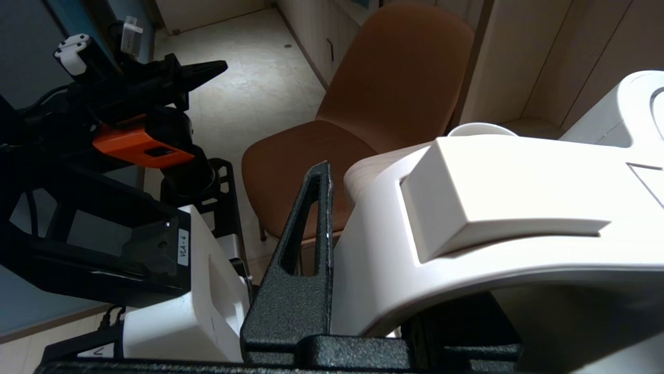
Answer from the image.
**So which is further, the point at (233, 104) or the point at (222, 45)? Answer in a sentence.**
The point at (222, 45) is the more distant one.

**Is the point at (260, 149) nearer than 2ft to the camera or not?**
no

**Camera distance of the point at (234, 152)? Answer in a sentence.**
It's 5.6ft away.

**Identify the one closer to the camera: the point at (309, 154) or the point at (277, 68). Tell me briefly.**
the point at (309, 154)

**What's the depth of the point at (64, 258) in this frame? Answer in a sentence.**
It's 0.7ft away.

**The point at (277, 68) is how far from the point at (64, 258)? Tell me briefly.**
Straight line: 7.4ft.

